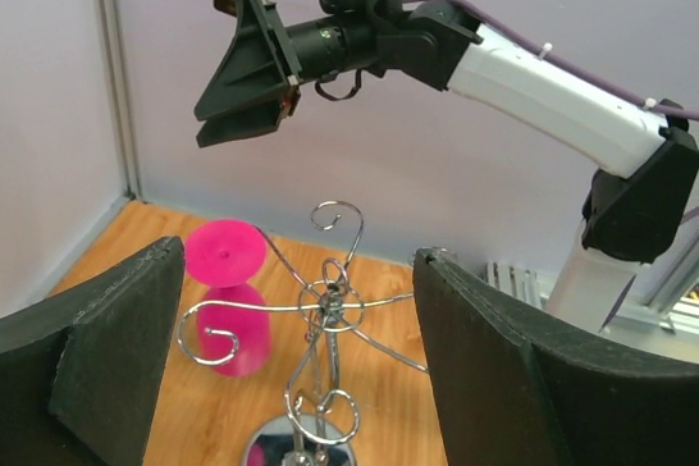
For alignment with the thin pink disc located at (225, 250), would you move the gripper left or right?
left
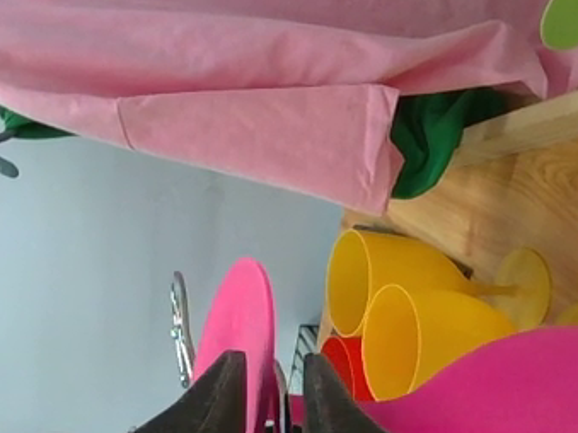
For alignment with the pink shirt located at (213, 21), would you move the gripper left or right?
left
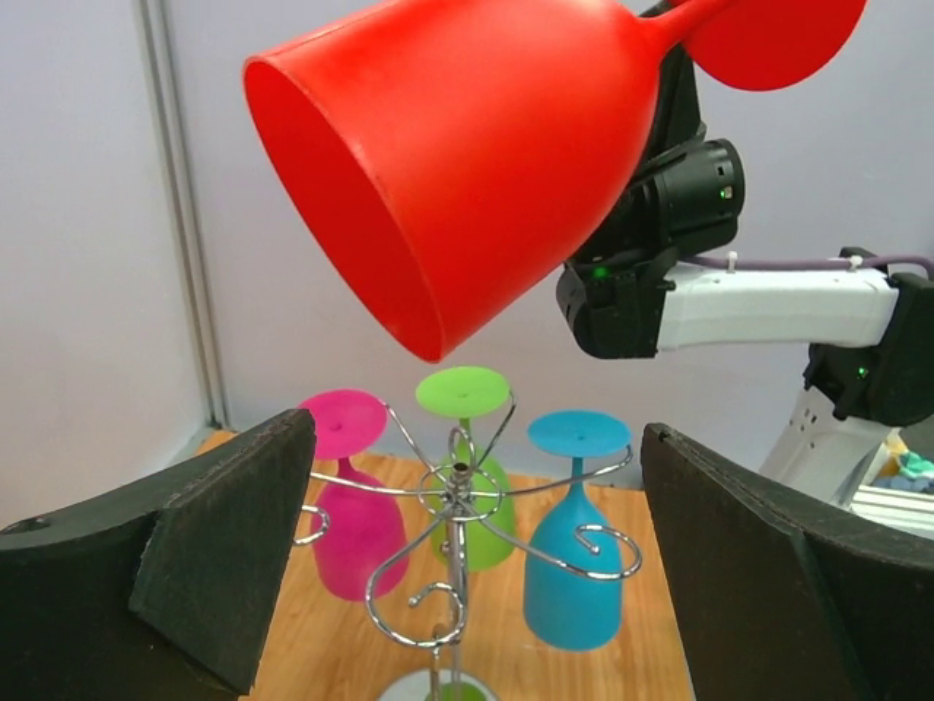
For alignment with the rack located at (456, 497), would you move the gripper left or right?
left
